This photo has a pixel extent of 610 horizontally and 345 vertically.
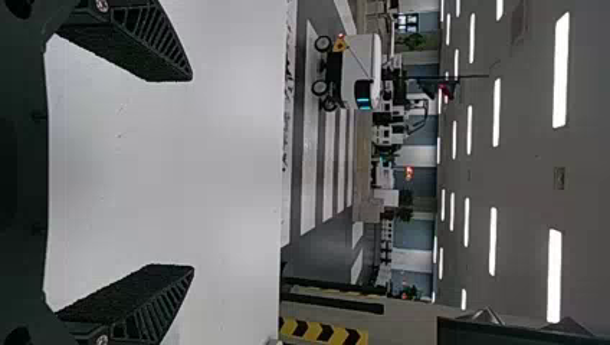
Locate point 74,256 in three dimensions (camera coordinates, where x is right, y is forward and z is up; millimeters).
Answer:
(-179, 235, -65)

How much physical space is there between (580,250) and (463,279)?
5.471m

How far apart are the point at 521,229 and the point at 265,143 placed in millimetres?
5076

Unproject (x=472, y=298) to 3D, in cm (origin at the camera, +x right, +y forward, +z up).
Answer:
(368.0, 701.4, -288.2)

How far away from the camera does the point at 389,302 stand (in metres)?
2.727

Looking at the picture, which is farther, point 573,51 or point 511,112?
point 511,112

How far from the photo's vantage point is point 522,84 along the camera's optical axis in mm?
4639

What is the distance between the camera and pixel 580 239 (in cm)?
302.3

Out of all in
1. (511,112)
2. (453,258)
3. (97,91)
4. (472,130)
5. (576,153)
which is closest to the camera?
(97,91)

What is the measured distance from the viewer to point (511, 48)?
16.941ft

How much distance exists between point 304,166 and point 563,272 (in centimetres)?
297.1

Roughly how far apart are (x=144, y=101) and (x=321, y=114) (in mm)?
3671

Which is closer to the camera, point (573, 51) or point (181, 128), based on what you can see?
point (181, 128)

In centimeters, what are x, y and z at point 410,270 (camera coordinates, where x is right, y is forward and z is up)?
(379.7, 1173.0, -376.7)

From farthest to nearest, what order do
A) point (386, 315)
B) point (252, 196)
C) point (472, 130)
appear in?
1. point (472, 130)
2. point (386, 315)
3. point (252, 196)

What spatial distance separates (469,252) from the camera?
752.1 centimetres

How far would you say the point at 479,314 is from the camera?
1601mm

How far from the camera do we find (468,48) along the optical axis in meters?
8.381

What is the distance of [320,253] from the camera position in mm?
4071

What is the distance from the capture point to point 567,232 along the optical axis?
127.68 inches

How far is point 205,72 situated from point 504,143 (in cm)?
608.4

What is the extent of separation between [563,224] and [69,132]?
169.19 inches

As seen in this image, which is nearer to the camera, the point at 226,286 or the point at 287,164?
the point at 226,286
